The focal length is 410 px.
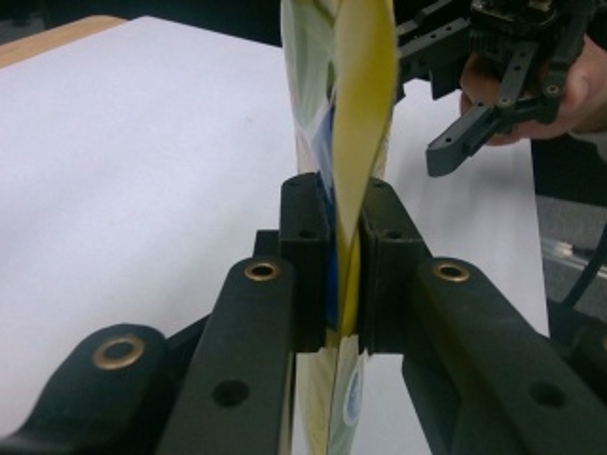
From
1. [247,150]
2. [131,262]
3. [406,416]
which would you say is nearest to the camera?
[406,416]

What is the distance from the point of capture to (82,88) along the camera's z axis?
391 millimetres

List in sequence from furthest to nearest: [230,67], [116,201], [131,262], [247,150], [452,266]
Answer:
[230,67], [247,150], [116,201], [131,262], [452,266]

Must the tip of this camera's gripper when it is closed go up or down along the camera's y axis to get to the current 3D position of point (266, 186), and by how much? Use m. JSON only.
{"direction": "up", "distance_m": 0.026}

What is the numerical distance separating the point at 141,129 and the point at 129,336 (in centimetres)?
32.2

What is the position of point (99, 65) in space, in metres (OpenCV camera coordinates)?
(-0.214, -0.170, 0.431)

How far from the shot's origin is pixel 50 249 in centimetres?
24.4

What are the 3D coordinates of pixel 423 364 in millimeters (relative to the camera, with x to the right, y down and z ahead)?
(22, 26, 76)

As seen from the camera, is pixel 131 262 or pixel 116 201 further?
pixel 116 201

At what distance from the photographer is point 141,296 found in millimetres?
226

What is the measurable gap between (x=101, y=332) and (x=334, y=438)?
0.218ft

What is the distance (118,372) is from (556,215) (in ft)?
6.15

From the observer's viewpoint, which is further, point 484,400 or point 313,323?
point 313,323

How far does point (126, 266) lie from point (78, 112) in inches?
7.63

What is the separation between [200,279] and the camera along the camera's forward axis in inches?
9.40

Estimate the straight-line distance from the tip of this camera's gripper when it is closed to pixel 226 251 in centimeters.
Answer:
16.0

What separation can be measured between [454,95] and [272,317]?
47.5 centimetres

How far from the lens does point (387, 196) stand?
0.10 meters

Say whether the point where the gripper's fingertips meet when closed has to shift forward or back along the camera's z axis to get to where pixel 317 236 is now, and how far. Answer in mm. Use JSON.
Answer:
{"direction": "back", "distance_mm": 23}

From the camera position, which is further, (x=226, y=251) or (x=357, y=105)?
(x=226, y=251)

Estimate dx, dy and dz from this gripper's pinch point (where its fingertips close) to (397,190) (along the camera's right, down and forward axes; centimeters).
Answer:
(6.8, -2.5, 21.6)

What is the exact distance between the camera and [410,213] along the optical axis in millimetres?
306

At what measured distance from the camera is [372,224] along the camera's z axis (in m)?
0.09

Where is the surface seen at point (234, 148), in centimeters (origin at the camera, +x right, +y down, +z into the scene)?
(-5.7, -6.5, 34.2)

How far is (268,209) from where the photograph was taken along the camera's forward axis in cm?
29.1

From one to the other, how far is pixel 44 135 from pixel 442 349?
36.0 cm

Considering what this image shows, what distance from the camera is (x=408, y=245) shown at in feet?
0.27
